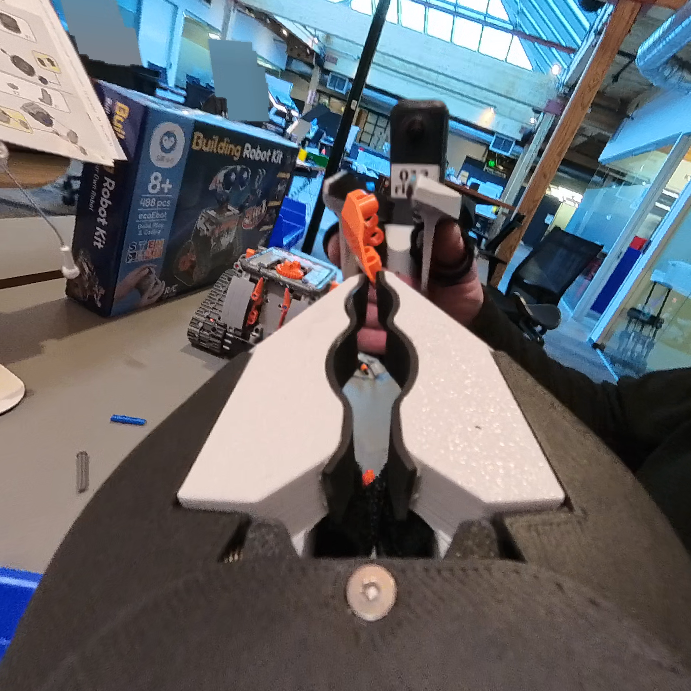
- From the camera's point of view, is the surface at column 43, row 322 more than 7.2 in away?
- yes
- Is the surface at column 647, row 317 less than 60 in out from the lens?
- no
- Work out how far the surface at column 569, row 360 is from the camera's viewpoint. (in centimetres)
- roughly 349.1 cm
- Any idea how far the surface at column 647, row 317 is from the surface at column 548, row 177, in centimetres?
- roughly 171.4 cm
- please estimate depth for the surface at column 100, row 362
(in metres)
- roughly 0.387 m
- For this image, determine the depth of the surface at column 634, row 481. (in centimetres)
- roughly 6.5 cm
